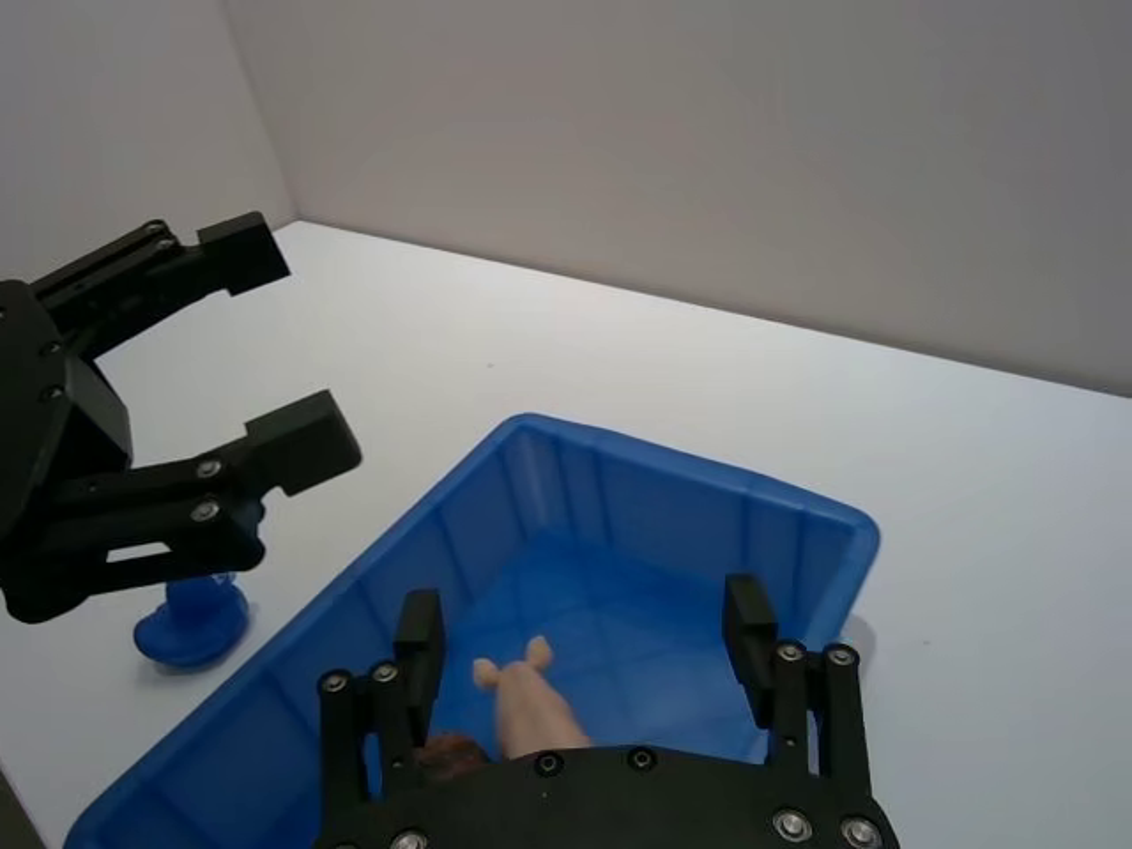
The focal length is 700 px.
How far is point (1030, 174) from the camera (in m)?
0.368
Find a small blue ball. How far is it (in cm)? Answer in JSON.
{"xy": [186, 621], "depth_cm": 33.6}
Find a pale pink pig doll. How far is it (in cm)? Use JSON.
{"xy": [533, 710], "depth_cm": 24.1}
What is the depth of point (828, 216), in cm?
44.6
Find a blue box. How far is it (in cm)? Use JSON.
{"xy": [706, 483], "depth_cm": 29.4}
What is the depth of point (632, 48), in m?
0.460
